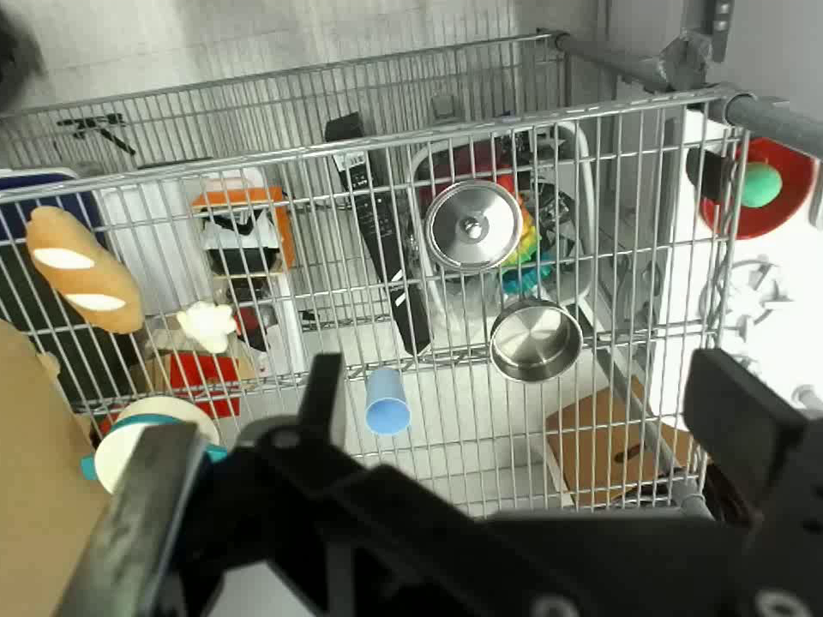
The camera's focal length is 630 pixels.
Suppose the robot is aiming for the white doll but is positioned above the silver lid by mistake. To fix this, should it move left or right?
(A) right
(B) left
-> B
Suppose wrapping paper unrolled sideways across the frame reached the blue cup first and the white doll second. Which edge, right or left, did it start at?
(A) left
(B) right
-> B
